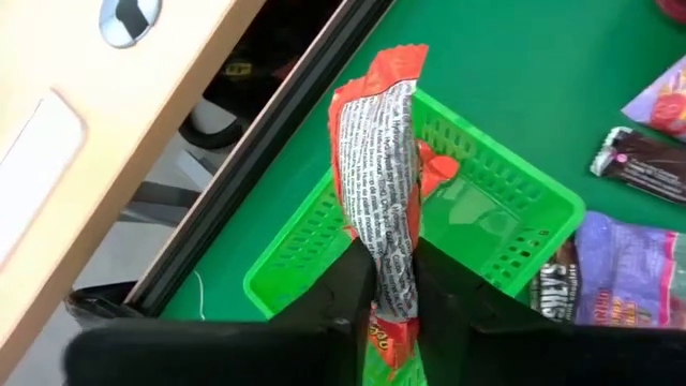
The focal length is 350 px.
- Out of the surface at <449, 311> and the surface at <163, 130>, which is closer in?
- The surface at <449, 311>
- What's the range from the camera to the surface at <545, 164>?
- 213 mm
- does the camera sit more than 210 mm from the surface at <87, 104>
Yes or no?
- Yes
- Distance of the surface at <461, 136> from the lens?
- 184 mm
